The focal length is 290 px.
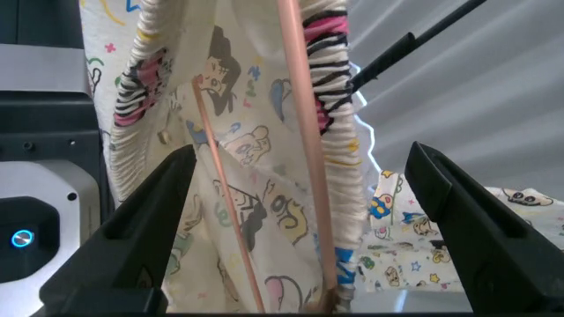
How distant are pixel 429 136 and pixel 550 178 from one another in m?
0.457

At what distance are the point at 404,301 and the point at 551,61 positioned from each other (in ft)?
3.769

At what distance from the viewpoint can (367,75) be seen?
80.9cm

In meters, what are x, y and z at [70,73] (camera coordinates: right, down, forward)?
(-0.213, -0.086, 0.284)

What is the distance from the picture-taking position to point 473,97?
3.696 ft

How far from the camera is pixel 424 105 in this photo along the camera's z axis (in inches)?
52.04

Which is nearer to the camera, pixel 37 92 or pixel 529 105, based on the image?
pixel 37 92

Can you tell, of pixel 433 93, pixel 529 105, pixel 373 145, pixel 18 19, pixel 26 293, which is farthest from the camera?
pixel 373 145

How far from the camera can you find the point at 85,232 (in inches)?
10.50

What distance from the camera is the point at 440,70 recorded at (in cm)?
123.8

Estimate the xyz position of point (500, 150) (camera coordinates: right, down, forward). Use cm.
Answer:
(81.4, -3.0, 104.6)

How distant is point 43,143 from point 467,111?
133.1 centimetres

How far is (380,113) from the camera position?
5.079 feet

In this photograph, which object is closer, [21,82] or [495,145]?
[21,82]

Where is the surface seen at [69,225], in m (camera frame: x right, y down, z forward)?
(-0.196, 0.063, 0.261)

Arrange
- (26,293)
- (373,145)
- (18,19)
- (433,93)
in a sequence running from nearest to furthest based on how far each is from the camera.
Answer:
(26,293)
(18,19)
(433,93)
(373,145)

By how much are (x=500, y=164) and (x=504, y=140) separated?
8.8cm

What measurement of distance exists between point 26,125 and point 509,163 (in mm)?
1316

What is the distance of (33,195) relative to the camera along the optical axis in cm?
25.6

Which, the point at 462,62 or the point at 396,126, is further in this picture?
the point at 396,126

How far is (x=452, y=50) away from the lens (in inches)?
46.85

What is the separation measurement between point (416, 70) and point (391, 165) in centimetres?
47.5

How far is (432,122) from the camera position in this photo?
1.285m
